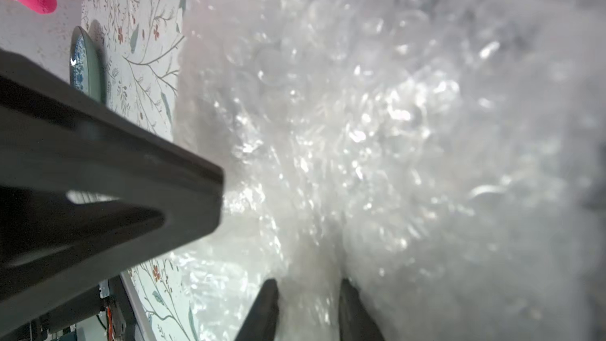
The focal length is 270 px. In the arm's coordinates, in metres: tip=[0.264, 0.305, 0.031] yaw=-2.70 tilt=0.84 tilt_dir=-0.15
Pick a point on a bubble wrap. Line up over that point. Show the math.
Bubble wrap: pixel (364, 156)
Spot straight below the gripper: (342, 277)
Error right in the image ≈ 0.014 m
Error up in the image ≈ 0.046 m
Image right, in the arm's axes = (cos(yaw), sin(yaw)) = (cos(-2.70), sin(-2.70)) = (-0.904, -0.427)
Image up, in the arm's axes = (-sin(yaw), cos(yaw)) = (0.427, -0.904)
Move = error right × image right + error up × image up = 0.014 × (-0.904, -0.427) + 0.046 × (0.427, -0.904) = (0.007, -0.048) m
Target = tip + move = (0.264, 0.305) + (0.007, -0.048) = (0.271, 0.257) m
Distance to move = √(0.007² + (-0.048)²) = 0.049 m
Lined up before moving (within 0.02 m)? 0.049 ≥ 0.02, so no
